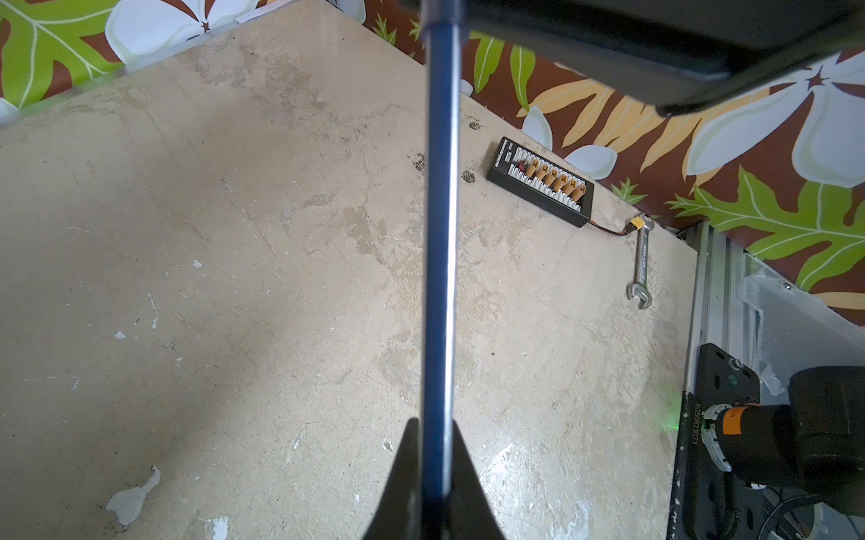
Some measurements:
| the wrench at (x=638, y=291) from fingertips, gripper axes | Right: 25.9cm, then down: 10.8cm, then forward: 26.2cm. |
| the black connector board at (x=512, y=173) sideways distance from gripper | Right: 10.5cm. |
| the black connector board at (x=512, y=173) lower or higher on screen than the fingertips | Higher. |
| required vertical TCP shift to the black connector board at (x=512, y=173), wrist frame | Up: 1.3cm. |
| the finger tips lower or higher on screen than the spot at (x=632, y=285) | Lower. |
